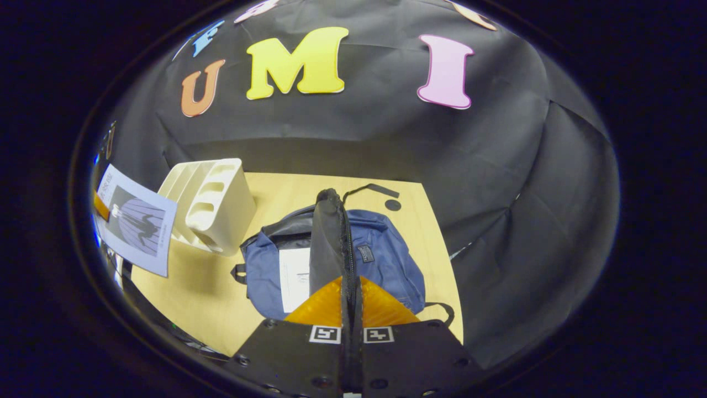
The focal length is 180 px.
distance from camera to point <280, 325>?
About 6.8 cm.

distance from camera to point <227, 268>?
About 40.7 cm.

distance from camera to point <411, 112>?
About 43.9 cm.

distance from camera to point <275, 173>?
About 73.3 cm.

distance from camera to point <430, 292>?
About 36.9 cm.

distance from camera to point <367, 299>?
About 10.6 cm.

